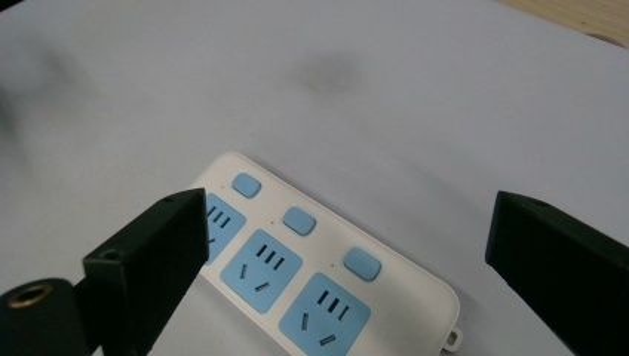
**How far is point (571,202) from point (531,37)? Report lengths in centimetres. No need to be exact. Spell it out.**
Fourteen centimetres.

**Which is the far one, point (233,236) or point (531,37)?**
Point (531,37).

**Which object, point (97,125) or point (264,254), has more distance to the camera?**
Point (97,125).

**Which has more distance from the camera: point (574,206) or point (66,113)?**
Point (66,113).

